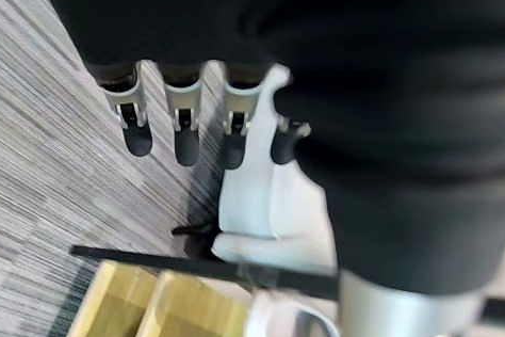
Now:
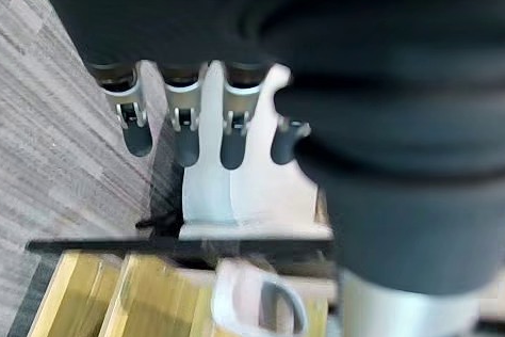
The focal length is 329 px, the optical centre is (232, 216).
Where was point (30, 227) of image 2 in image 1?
[74, 233]
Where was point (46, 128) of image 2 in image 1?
[94, 140]
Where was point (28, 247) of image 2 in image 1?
[71, 252]
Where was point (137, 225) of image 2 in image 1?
[174, 232]
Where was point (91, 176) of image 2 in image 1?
[132, 185]
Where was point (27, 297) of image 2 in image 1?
[68, 297]
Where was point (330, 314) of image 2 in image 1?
out of view
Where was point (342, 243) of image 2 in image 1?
on the gripper
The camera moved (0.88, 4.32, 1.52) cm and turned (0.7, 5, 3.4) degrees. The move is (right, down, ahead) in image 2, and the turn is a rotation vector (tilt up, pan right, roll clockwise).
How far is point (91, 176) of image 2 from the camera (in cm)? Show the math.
Same point in image 1: (132, 185)
Lens distortion: small
Without the rotation = (132, 185) rotated by (-0.7, -5, -3.4) degrees = (98, 195)
Disparity in y = 195 − 176 = 19 px
Pixels from centre = 195 − 216 = -21 px
Depth = (focal length × move down − pixels from centre × move ahead) ÷ disparity = (329 × 4.32 − (-21) × 1.52) ÷ 19 = (1421.28 − (-31.92)) ÷ 19 = 1453.2 ÷ 19 = 76.5 cm
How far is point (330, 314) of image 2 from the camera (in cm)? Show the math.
Same point in image 1: out of view, so can't triangulate
Depth by eye ≈ 55.5 cm
